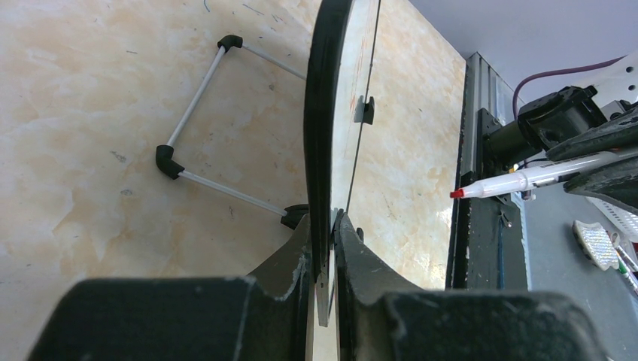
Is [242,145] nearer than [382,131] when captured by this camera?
Yes

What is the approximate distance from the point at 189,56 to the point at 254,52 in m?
0.069

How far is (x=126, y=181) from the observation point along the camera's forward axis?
0.209 m

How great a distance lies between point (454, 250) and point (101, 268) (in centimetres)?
34.4

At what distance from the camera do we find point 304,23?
39.2 centimetres

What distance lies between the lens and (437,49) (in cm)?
61.3

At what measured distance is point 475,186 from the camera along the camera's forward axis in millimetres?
146

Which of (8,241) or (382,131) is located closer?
(8,241)

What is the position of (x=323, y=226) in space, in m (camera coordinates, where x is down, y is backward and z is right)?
(0.014, -0.097, 0.000)

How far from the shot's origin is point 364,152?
36.0 centimetres

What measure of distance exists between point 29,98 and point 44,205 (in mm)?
71

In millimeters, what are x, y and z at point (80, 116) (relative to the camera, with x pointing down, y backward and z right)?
(-41, -209, -159)

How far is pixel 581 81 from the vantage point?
1.350 feet

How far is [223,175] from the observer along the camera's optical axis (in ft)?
0.822

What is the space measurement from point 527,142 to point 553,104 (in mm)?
68

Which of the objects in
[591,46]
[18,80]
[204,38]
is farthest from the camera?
[591,46]

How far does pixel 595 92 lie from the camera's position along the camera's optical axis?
1.316 feet

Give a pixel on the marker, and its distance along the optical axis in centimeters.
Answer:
[518,180], 14.3 centimeters
